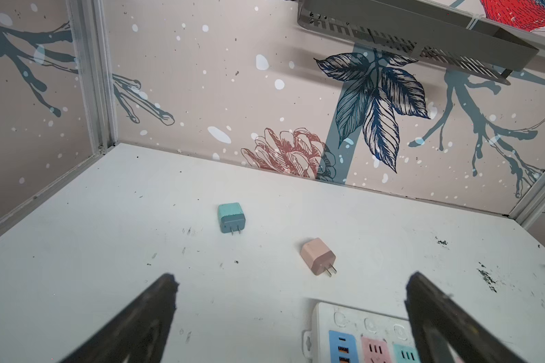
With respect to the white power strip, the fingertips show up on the left side of the frame.
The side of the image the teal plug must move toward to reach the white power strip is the right.
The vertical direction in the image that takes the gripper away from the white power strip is up.
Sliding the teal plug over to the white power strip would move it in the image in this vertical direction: down.
